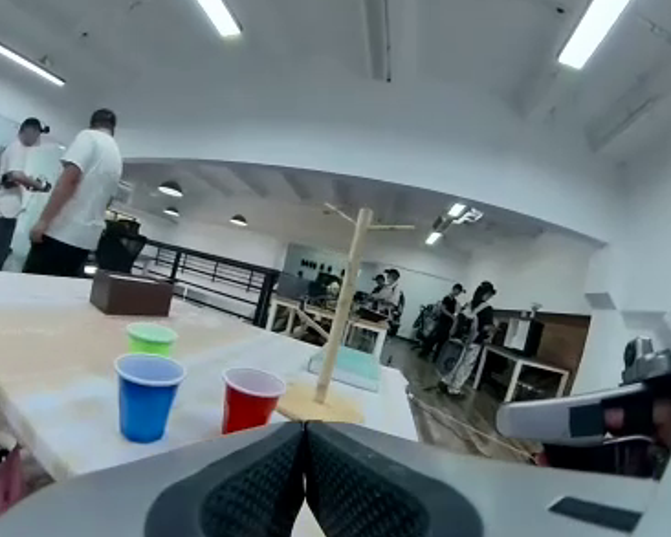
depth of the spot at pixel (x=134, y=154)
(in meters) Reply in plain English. Estimated at 3.72m.
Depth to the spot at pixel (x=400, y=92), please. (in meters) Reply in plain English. 3.17m or so.
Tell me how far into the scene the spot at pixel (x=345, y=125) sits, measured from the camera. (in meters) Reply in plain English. I'd say 3.27m.
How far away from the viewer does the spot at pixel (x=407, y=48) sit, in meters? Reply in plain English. 2.72m or so.
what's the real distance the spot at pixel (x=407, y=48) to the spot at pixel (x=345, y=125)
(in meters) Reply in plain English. They're about 1.16m apart.
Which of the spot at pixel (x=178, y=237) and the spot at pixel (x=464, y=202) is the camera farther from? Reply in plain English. Looks like the spot at pixel (x=178, y=237).
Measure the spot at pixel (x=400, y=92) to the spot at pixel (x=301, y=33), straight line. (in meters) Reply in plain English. That's roughly 1.39m.
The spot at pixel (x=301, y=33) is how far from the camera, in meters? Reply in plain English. The spot at pixel (x=301, y=33) sits about 2.81m away.
